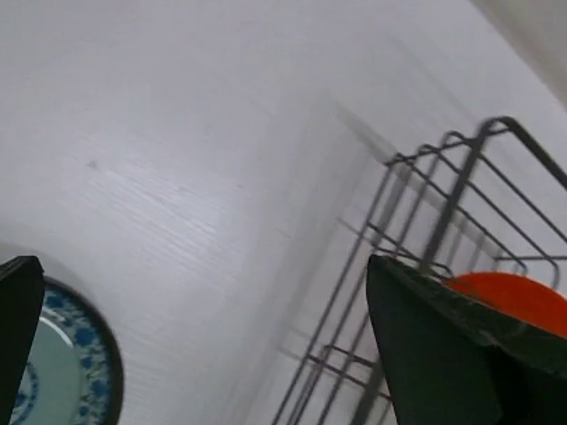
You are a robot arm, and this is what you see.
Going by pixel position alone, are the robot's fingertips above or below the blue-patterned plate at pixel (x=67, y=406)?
Above
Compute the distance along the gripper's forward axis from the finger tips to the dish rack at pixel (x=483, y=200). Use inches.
~9.7 in
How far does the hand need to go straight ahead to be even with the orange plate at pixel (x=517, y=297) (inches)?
~5.0 in
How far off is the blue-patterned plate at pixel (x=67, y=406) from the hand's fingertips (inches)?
~8.8 in
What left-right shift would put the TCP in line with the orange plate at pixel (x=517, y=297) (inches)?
Right: 9.2 in
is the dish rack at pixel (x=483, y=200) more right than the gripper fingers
Yes
